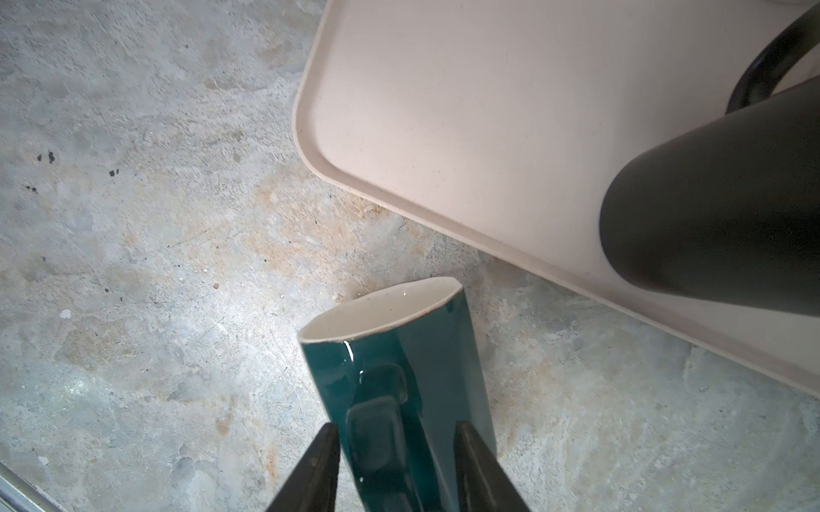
Query: I need to center on the tray seen at column 476, row 112. Shift left or right? Reply in plain English.
Result: To line up with the tray seen at column 476, row 112, the gripper must shift right.
Query: how far ahead of the gripper tips is the tray seen at column 476, row 112 along its axis
Use cm. Reply in plain English.
Result: To be level with the tray seen at column 476, row 112, the gripper must still advance 14.4 cm.
